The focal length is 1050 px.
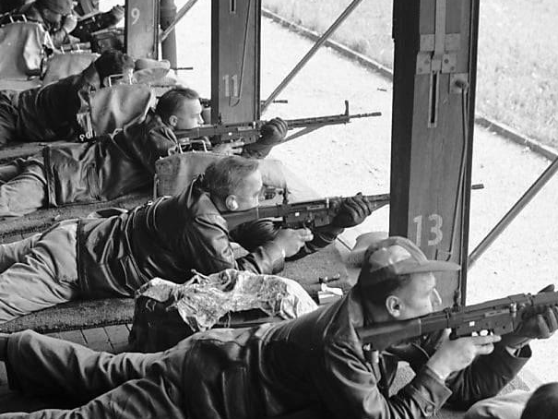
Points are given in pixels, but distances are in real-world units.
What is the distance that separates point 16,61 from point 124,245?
3946 mm

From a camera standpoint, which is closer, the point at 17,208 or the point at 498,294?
the point at 17,208

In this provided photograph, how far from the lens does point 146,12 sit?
7621 mm

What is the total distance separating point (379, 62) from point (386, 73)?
394 mm

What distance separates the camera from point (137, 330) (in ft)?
12.7

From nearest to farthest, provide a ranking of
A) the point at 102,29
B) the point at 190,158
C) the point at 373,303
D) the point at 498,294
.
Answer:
the point at 373,303
the point at 190,158
the point at 498,294
the point at 102,29

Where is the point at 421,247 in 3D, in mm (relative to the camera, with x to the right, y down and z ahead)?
(542, 145, 4001)

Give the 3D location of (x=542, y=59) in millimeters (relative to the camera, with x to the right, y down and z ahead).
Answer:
(2251, -1280, 9015)

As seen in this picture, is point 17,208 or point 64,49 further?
point 64,49

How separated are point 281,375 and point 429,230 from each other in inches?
41.8

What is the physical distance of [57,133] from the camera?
20.9 ft

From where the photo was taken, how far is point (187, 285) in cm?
390

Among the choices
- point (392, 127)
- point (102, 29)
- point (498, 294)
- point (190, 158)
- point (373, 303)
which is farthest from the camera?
point (102, 29)

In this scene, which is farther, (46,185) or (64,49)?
(64,49)

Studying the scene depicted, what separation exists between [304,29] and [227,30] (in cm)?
461

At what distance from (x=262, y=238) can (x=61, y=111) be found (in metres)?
2.30

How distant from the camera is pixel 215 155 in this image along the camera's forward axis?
5.31 metres

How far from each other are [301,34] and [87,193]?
562cm

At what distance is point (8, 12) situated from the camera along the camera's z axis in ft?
28.5

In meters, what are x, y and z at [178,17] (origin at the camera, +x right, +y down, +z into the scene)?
(-0.74, -1.40, 7.67)

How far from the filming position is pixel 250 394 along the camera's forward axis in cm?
320

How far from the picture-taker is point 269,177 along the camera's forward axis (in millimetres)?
5288

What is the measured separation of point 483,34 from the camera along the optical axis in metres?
9.41
